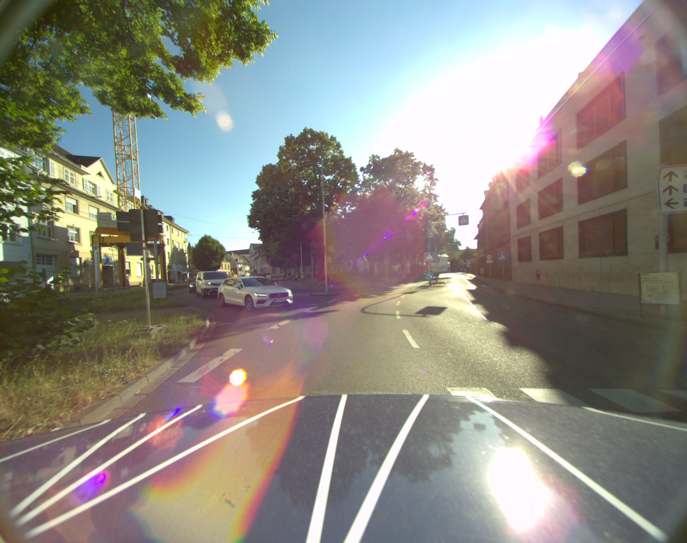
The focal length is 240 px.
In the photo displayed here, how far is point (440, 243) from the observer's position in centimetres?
5326

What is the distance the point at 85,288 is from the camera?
29.1 meters

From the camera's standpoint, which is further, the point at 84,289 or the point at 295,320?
the point at 84,289

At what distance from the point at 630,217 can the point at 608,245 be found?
69.9 inches

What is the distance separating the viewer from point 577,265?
45.3ft

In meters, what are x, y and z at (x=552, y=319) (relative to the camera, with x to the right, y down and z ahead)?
(7.09, 1.53, 8.23)

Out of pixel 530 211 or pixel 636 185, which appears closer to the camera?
pixel 636 185

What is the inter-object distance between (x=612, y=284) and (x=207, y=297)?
22.1 m

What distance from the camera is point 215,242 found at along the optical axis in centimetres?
6502

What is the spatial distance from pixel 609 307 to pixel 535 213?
1169cm

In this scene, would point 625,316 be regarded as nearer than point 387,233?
Yes

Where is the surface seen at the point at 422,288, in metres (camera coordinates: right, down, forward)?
(6.79, 1.26, 21.03)

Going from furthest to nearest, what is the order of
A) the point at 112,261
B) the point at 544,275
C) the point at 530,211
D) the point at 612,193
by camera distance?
the point at 112,261
the point at 530,211
the point at 544,275
the point at 612,193

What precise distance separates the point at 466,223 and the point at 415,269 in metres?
30.4

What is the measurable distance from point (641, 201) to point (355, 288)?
58.8ft

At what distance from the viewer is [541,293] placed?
14.5 meters

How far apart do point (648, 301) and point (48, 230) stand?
13.5 meters

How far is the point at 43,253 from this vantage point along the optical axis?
78.5 ft

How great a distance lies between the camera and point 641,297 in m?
6.65

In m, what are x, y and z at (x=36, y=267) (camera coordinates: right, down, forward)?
(-29.35, -0.65, 22.95)

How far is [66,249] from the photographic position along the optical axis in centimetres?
2656

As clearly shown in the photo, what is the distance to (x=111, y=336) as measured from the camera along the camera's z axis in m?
5.22

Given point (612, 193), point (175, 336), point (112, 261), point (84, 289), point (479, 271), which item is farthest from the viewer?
point (479, 271)
